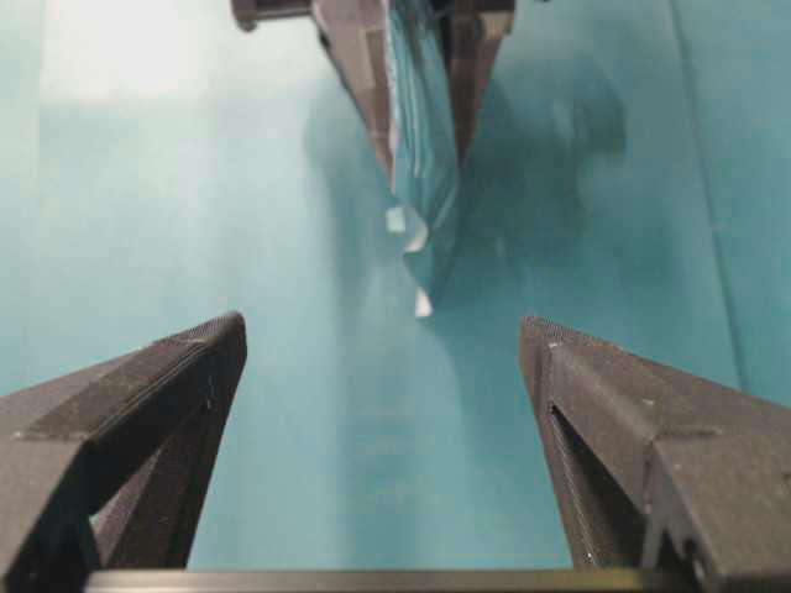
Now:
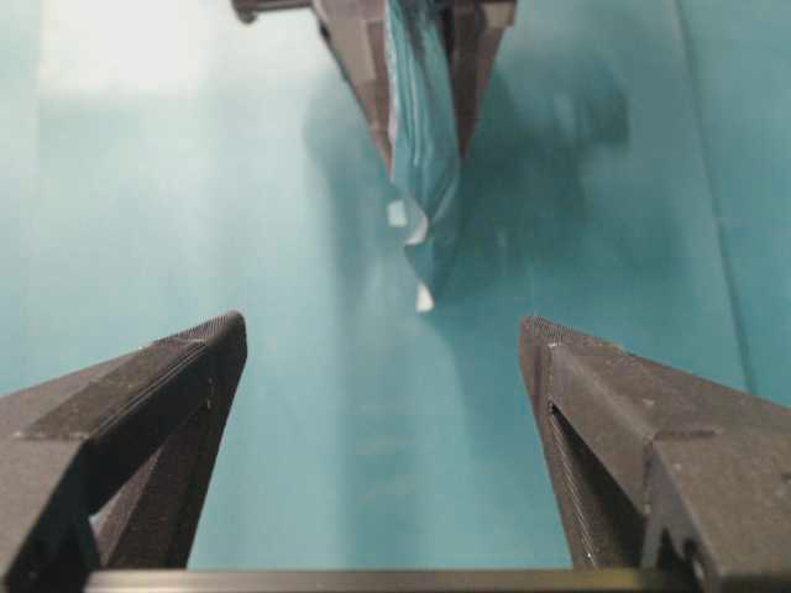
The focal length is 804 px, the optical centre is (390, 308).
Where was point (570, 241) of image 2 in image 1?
[568, 247]
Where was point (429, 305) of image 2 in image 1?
[428, 311]
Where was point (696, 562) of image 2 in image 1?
on the gripper
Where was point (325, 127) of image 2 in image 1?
[326, 134]
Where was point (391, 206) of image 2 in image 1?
[389, 212]
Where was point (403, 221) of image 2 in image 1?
[402, 227]
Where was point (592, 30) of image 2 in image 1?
[589, 40]
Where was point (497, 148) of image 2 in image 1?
[496, 156]
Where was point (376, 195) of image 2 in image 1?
[375, 203]
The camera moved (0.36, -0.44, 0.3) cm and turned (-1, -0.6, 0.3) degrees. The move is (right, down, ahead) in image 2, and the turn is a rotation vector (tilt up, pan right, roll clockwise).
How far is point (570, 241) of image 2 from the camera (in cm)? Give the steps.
Same point in image 1: (568, 247)
Lens distortion: small
Without the rotation = (568, 247) rotated by (1, 0.6, -0.3) degrees = (577, 232)
Shift in y = 232 − 241 = -9 px, too small to triangulate
Estimated depth ≈ 39.3 cm
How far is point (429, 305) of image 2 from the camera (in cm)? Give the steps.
Same point in image 1: (428, 311)
Lens distortion: small
Without the rotation = (428, 311) rotated by (1, 0.6, -0.3) degrees = (436, 297)
Shift in y = 297 − 305 = -8 px, too small to triangulate
Estimated depth ≈ 38.8 cm
